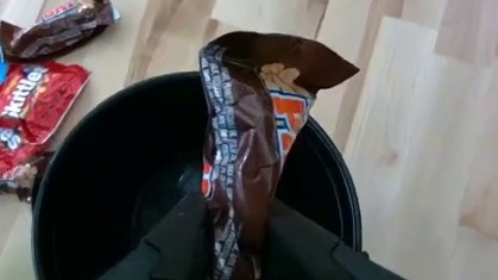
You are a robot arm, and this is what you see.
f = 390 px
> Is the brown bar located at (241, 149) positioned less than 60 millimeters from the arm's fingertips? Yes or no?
Yes.
